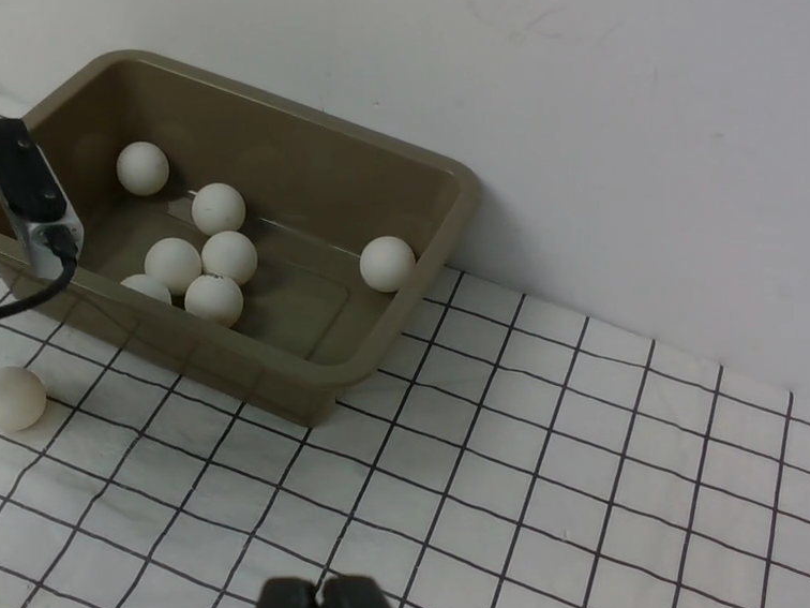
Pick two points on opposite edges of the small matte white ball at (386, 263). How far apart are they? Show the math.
Actual span ≈ 4.0 cm
Opposite edges: (366, 283), (407, 243)
Span in pixels = √((407 - 366)² + (283 - 243)²) = 57 px
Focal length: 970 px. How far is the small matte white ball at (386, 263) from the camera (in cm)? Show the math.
Distance from the camera = focal length · actual span / span in pixels = 970 · 4.0 / 57 = 68.1 cm
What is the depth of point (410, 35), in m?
0.618
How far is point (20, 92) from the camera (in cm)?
82.8
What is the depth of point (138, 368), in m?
0.653
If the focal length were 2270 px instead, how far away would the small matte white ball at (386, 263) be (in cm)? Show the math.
Distance from the camera = focal length · actual span / span in pixels = 2270 · 4.0 / 57 = 159.3 cm
